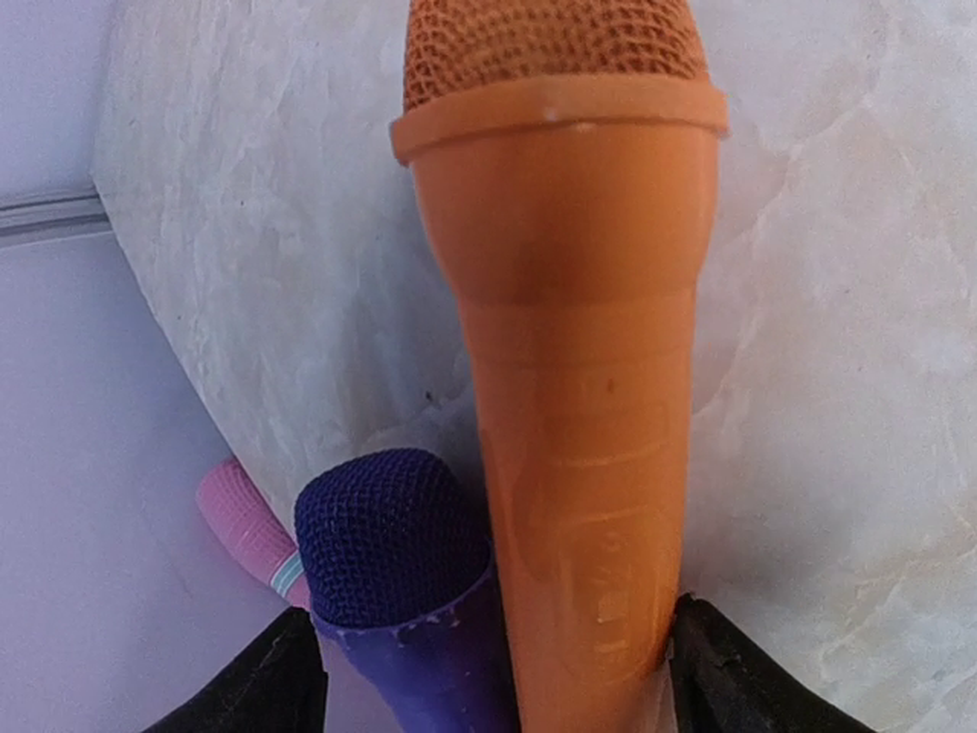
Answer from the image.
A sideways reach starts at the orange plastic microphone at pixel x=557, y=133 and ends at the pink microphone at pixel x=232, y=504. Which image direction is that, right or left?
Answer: left
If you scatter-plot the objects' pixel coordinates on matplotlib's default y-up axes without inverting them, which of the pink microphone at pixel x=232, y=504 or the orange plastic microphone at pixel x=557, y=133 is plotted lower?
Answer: the orange plastic microphone
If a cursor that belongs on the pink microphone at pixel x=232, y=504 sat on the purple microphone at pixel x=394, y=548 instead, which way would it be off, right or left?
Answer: right
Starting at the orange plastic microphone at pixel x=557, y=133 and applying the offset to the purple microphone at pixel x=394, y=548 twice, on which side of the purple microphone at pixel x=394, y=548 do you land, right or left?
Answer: left
